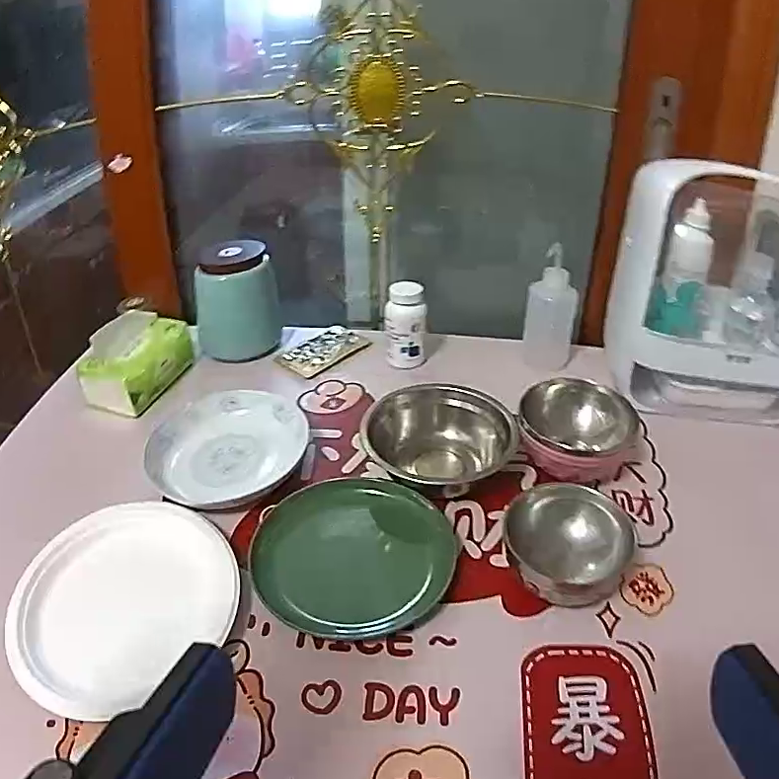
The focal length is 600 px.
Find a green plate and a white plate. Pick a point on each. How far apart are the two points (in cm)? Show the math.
Green plate: at (348, 556), depth ~ 51.2 cm
White plate: at (127, 587), depth ~ 46.8 cm
Offset in the image plane ~ 20.1 cm
Depth offset = 51.2 - 46.8 = 4.4 cm
Straight-line distance = sqrt(offset in the image plane**2 + depth offset**2) = sqrt(20.1**2 + 4.4**2) = 20.6 cm
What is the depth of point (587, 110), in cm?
63.8
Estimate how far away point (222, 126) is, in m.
0.642
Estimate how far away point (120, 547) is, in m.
0.499
